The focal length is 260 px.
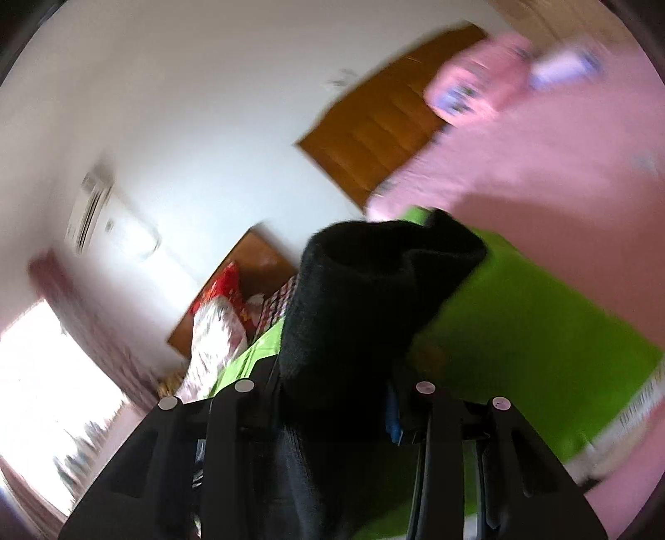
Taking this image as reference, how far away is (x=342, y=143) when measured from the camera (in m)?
1.409

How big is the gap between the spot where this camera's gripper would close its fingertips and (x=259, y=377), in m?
0.051

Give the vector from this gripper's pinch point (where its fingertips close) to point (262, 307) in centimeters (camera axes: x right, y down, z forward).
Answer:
(-50.1, 18.5, 160.9)

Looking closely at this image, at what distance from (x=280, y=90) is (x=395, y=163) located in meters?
0.925

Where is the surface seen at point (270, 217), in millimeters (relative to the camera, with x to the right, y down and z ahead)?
(-437, -405, 1704)

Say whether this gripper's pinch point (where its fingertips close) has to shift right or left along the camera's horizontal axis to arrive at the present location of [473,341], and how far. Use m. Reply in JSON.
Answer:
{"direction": "right", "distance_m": 0.124}

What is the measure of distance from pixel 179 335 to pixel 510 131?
2.676 meters

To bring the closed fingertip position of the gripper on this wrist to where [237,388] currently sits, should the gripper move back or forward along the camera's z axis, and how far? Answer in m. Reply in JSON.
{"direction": "back", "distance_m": 0.053}

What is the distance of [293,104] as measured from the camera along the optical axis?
141.0 centimetres

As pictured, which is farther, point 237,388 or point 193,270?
point 193,270

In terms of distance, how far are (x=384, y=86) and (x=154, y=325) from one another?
275.0 cm

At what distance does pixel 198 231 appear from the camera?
1717 mm

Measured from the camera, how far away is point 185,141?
4.757 ft

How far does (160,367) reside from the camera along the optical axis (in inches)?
86.62

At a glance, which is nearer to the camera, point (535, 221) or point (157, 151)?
point (535, 221)

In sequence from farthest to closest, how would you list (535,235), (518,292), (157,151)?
(157,151) > (535,235) > (518,292)

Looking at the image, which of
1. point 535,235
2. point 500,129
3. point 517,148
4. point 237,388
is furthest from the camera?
point 500,129

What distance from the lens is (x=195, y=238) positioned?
173.6 cm

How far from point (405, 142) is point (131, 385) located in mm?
2977

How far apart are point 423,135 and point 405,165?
10.56 inches

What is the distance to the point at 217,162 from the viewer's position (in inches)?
60.46

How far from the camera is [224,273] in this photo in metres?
1.742

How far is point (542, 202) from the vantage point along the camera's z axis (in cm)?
34.6

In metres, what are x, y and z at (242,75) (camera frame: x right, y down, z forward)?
(-0.632, -1.395, 1.298)

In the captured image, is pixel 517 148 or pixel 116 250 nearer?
pixel 517 148

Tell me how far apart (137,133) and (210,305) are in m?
1.551

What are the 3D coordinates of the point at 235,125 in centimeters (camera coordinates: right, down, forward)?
(-67.4, -102.8, 144.3)
